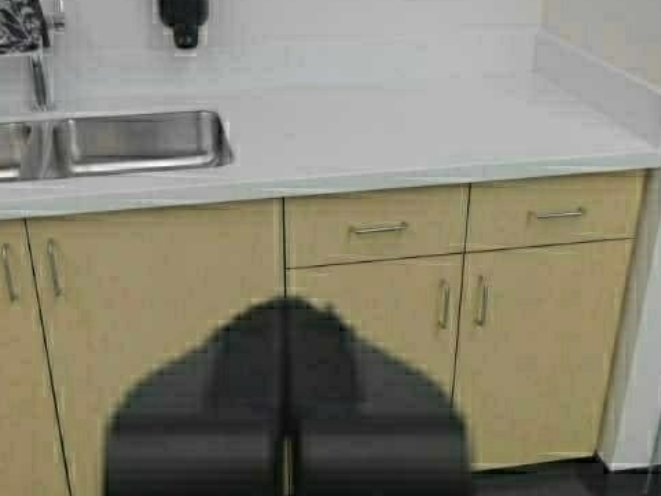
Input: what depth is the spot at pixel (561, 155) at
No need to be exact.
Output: 1.6 m.
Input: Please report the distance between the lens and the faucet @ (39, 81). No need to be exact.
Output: 1.8 m.
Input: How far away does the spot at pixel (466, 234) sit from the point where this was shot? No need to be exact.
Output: 1.6 m.
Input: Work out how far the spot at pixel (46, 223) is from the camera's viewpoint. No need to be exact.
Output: 1.5 m.
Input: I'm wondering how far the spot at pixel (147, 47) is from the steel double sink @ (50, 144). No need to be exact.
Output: 0.3 m.
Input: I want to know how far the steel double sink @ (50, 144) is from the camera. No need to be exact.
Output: 1.7 m.
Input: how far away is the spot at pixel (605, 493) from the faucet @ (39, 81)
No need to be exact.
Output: 1.5 m.
